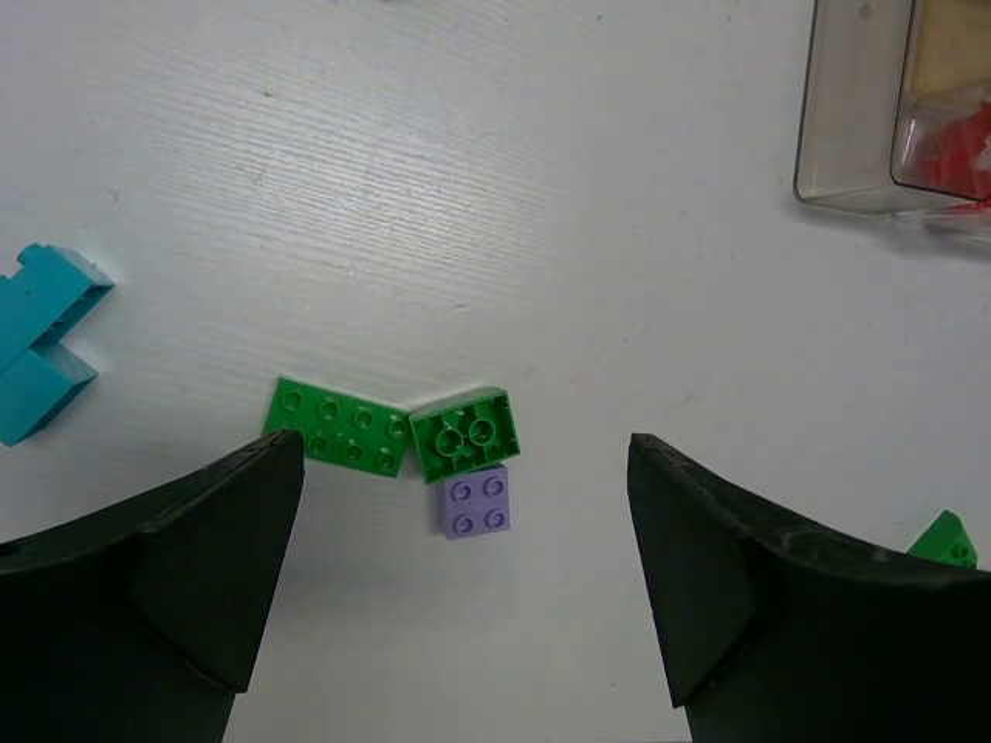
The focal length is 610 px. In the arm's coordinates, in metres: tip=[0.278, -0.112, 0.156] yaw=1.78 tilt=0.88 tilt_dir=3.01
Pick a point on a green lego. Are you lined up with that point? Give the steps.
Green lego: at (349, 432)
Going straight down, the gripper lands at: (360, 392)
Error right in the image: about -0.007 m
Error up in the image: about -0.017 m
Image right, in the arm's axes = (cos(yaw), sin(yaw)) = (cos(1.78), sin(1.78)) = (-0.208, 0.978)
Image up, in the arm's axes = (-sin(yaw), cos(yaw)) = (-0.978, -0.208)
Move = error right * image right + error up * image up = -0.007 * (-0.208, 0.978) + (-0.017) * (-0.978, -0.208) = (0.018, -0.003) m
Target = tip + move = (0.278, -0.112) + (0.018, -0.003) = (0.296, -0.115) m
Distance to move = sqrt(0.018^2 + (-0.003)^2) = 0.018 m
Lined up (within 0.02 m)? 0.018 < 0.02, so yes
